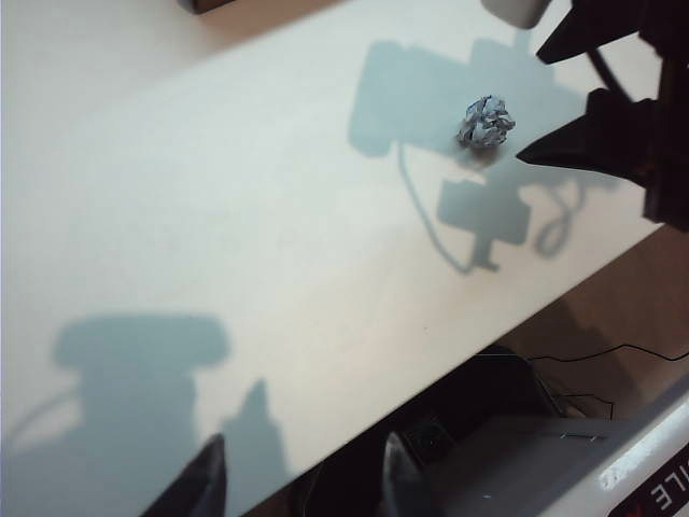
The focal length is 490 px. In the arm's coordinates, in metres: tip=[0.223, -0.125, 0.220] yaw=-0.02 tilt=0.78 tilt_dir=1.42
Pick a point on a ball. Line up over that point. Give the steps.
Ball: at (487, 121)
Spot straight below the gripper: (289, 410)
Gap right in the picture ≈ 0.120 m
Gap up in the picture ≈ 0.188 m
Picture right, in the arm's axes = (cos(yaw), sin(yaw)) = (cos(-0.02), sin(-0.02)) = (1.000, -0.020)
Picture up, in the arm's axes = (-sin(yaw), cos(yaw)) = (0.020, 1.000)
Move = gap right · picture right + gap up · picture up = 0.120 · (1.000, -0.020) + 0.188 · (0.020, 1.000) = (0.124, 0.186) m
Goal = tip + move = (0.223, -0.125) + (0.124, 0.186) = (0.347, 0.061) m
Length of the move = √(0.124² + 0.186²) = 0.224 m
Lined up before moving (within 0.02 m)? 0.224 ≥ 0.02, so no
